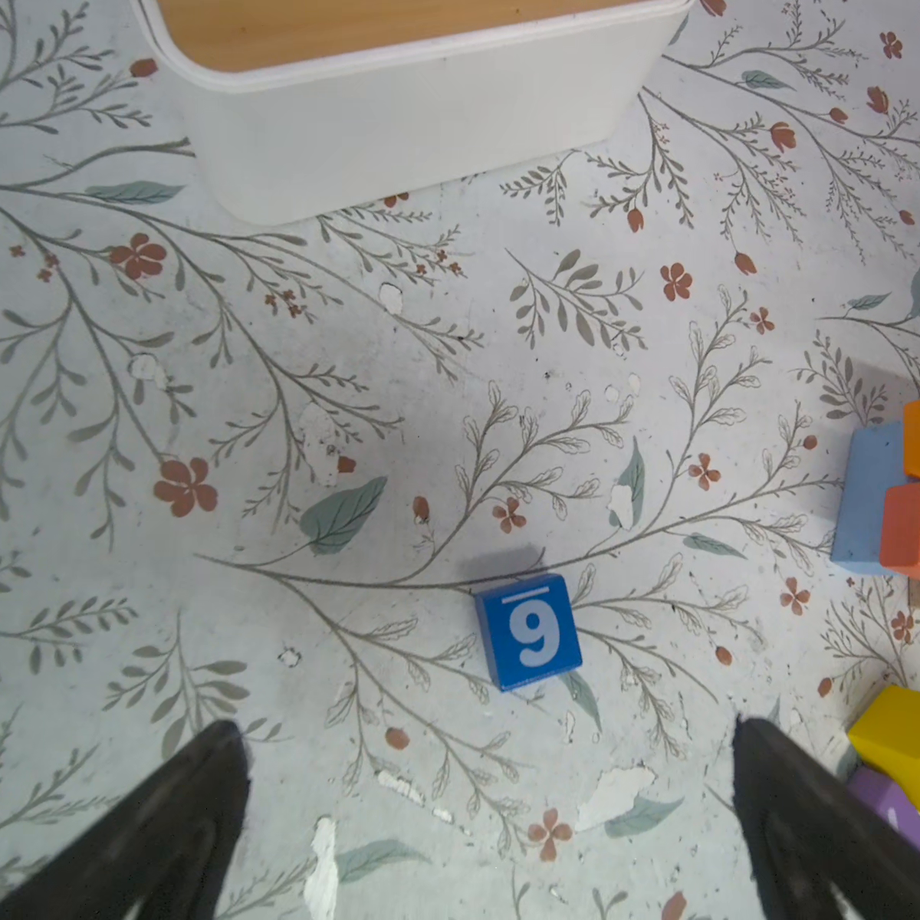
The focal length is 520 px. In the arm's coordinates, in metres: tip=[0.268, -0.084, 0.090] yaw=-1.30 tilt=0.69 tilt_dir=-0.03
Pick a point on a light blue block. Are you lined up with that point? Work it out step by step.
Light blue block: at (530, 637)
Where the gripper would land if lowered vertically: (432, 662)
Gap right in the picture: about 0.030 m
Gap up in the picture: about 0.008 m
Picture right, in the arm's axes = (cos(yaw), sin(yaw)) = (cos(-1.30), sin(-1.30)) = (0.267, -0.964)
Picture up, in the arm's axes = (-sin(yaw), cos(yaw)) = (0.964, 0.267)
Move = gap right * picture right + gap up * picture up = 0.030 * (0.267, -0.964) + 0.008 * (0.964, 0.267) = (0.016, -0.027) m
New position = tip + move = (0.268, -0.084) + (0.016, -0.027) = (0.284, -0.111) m
Length of the move = sqrt(0.016^2 + (-0.027)^2) = 0.031 m
Lined up (within 0.02 m)? 0.031 >= 0.02, so no
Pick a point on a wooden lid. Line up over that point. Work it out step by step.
Wooden lid: at (234, 36)
Where the gripper would land if lowered vertically: (432, 662)
Gap right in the picture: about -0.062 m
Gap up in the picture: about 0.159 m
Picture right, in the arm's axes = (cos(yaw), sin(yaw)) = (cos(-1.30), sin(-1.30)) = (0.267, -0.964)
Picture up, in the arm's axes = (-sin(yaw), cos(yaw)) = (0.964, 0.267)
Move = gap right * picture right + gap up * picture up = -0.062 * (0.267, -0.964) + 0.159 * (0.964, 0.267) = (0.137, 0.102) m
New position = tip + move = (0.268, -0.084) + (0.137, 0.102) = (0.405, 0.018) m
Length of the move = sqrt(0.137^2 + 0.102^2) = 0.171 m
Lined up to begin with (within 0.02 m)? 0.171 >= 0.02, so no
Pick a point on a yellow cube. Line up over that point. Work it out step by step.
Yellow cube: at (914, 736)
Where the gripper would land if lowered vertically: (432, 662)
Gap right in the picture: about 0.180 m
Gap up in the picture: about -0.030 m
Picture right, in the arm's axes = (cos(yaw), sin(yaw)) = (cos(-1.30), sin(-1.30)) = (0.267, -0.964)
Picture up, in the arm's axes = (-sin(yaw), cos(yaw)) = (0.964, 0.267)
Move = gap right * picture right + gap up * picture up = 0.180 * (0.267, -0.964) + (-0.030) * (0.964, 0.267) = (0.019, -0.182) m
New position = tip + move = (0.268, -0.084) + (0.019, -0.182) = (0.287, -0.266) m
Length of the move = sqrt(0.019^2 + (-0.182)^2) = 0.183 m
Lined up to begin with (within 0.02 m)? 0.183 >= 0.02, so no
